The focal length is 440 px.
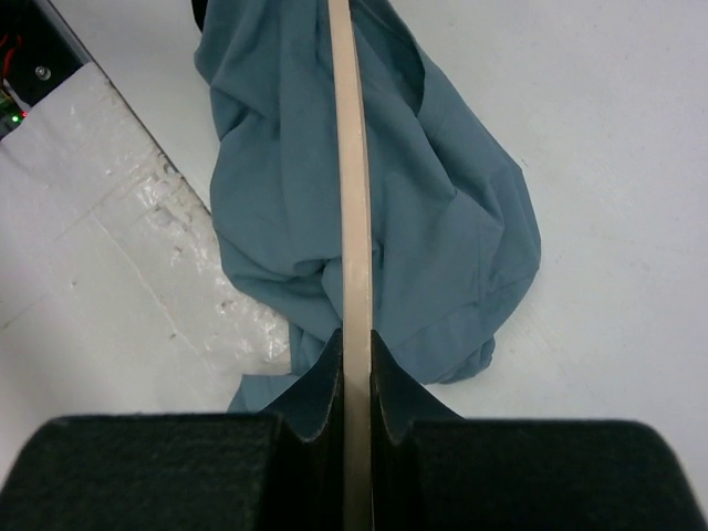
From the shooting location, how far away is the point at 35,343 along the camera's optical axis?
429 millimetres

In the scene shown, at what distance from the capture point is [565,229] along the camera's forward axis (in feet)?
1.371

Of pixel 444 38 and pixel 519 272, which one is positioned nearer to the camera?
pixel 519 272

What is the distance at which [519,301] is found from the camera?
377 mm

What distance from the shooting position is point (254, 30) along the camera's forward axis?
0.354 metres

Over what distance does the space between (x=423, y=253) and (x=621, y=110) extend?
0.258 metres

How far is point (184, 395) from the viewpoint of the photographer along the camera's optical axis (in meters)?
0.418

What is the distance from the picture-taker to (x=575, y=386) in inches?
16.05

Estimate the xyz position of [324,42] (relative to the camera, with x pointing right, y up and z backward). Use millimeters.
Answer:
(-31, 188, -354)

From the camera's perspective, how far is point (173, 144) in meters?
0.440

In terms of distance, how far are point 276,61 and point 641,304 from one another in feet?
1.300

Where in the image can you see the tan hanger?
[352,166]

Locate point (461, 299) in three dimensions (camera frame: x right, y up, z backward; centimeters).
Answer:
(8.0, -2.2, -35.3)

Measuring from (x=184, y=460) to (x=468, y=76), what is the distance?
467mm

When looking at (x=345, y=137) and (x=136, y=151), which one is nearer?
(x=345, y=137)

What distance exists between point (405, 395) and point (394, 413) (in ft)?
0.037

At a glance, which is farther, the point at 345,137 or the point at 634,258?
the point at 634,258

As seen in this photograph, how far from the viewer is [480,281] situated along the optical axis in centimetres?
34.7
